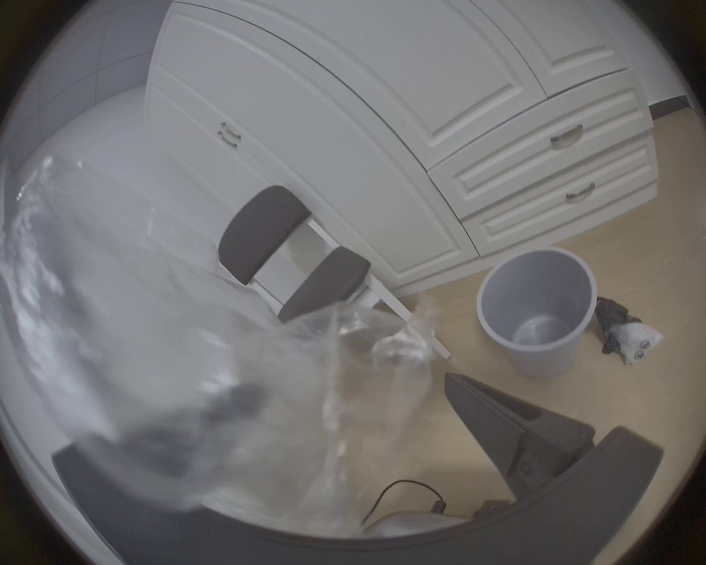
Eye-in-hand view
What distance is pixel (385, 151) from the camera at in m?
0.468
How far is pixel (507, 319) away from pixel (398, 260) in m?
0.458
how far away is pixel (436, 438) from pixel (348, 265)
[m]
0.524
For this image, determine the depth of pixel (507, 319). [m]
0.393
